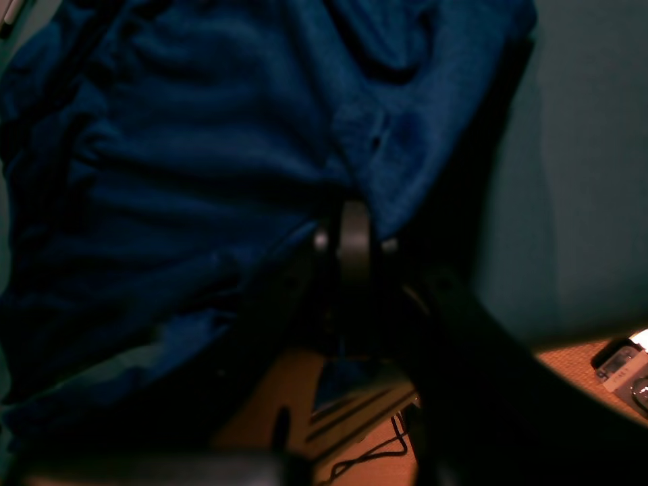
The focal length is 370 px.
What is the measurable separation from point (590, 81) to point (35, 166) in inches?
18.59

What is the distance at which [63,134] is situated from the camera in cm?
36.2

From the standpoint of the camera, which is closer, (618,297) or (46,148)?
(618,297)

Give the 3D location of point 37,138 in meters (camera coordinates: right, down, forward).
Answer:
(-0.283, -0.105, 0.402)

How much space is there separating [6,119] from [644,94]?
1.872 feet

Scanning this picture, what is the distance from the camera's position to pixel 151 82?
11.01 inches

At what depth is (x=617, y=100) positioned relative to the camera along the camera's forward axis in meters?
0.113

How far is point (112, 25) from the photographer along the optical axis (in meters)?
0.317

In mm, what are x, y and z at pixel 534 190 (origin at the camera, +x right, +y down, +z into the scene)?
(77, -19, 128)

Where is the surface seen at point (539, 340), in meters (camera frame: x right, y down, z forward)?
(0.078, 0.035, 0.125)

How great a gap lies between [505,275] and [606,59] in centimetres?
8.2

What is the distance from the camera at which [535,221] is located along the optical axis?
12.7 cm

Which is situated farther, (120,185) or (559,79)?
(120,185)

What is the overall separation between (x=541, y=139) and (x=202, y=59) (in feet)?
0.670

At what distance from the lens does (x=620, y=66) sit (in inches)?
4.43

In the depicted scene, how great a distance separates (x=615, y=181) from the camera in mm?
112

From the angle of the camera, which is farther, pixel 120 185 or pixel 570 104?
pixel 120 185

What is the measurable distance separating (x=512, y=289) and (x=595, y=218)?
3.7 cm

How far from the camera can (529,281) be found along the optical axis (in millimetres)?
128

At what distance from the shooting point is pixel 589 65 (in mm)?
118

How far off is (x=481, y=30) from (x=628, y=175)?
68 millimetres
